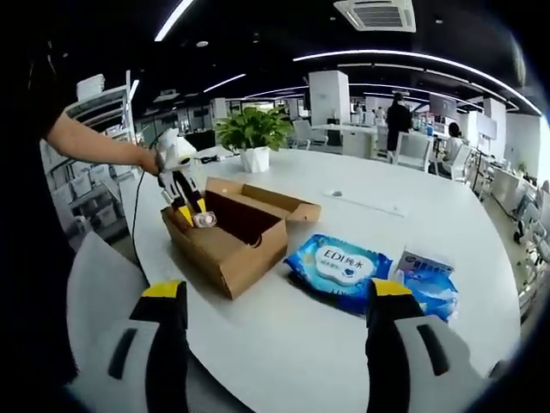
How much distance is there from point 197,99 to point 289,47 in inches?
166.36

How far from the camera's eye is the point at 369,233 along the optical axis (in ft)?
1.336

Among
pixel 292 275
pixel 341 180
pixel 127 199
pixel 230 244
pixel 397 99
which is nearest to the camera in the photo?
pixel 292 275

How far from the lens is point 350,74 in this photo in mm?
4619

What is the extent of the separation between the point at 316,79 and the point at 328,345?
6170 mm

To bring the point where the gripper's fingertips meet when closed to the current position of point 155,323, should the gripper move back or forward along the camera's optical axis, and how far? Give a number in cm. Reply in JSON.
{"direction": "back", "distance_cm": 7.2}

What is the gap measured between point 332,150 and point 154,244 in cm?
398.2

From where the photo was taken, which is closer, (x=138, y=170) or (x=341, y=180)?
(x=341, y=180)

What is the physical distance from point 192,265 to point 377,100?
277.13 inches

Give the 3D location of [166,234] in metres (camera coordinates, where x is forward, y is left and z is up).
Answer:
(0.473, 0.333, -0.094)

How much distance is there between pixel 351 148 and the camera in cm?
294.3

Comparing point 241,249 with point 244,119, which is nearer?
point 241,249

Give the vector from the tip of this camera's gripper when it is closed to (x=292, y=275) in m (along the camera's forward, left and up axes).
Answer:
(0.197, -0.020, -0.082)

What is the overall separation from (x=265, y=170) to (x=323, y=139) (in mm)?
3231

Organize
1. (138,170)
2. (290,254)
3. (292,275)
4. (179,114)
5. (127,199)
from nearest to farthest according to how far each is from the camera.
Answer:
(292,275) < (290,254) < (127,199) < (138,170) < (179,114)

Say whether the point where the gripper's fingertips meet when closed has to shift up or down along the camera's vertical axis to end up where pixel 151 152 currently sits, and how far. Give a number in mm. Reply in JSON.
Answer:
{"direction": "up", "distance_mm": 170}

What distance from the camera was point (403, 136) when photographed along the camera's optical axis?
155.6cm

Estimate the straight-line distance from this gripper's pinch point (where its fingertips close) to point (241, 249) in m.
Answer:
0.154

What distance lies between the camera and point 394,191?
59.6 cm

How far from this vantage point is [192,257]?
0.333 metres

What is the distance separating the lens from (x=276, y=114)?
31.95 inches

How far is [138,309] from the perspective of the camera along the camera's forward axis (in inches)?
2.40

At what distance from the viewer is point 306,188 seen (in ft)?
2.236

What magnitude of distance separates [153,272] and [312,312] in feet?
1.178

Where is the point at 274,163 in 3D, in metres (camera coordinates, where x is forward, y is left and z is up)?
(1.030, 0.009, 0.233)

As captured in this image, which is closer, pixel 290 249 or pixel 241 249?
pixel 241 249

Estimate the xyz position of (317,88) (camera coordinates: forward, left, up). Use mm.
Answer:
(4766, -1303, 3620)
